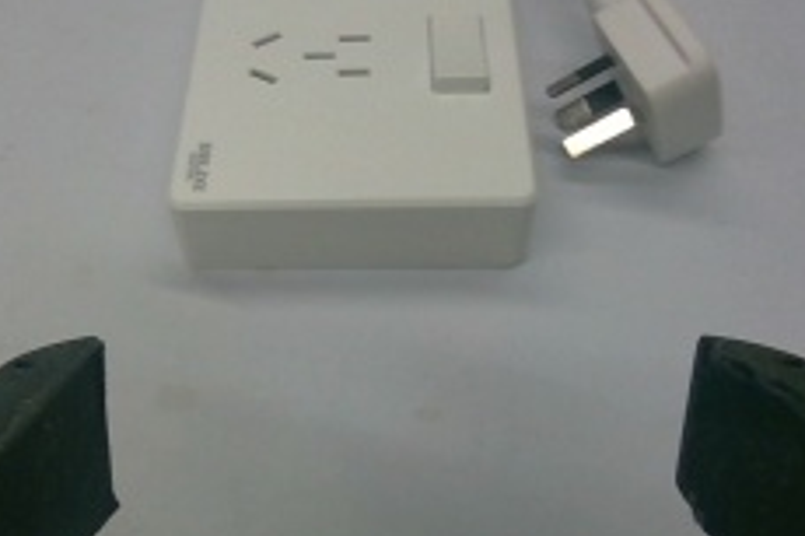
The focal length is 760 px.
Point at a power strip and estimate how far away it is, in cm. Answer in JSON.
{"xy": [355, 155], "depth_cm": 17.9}
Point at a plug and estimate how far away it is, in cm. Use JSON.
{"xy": [649, 89], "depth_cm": 17.6}
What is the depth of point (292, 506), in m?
0.162
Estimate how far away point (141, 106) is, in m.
0.227
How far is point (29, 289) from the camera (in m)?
0.196
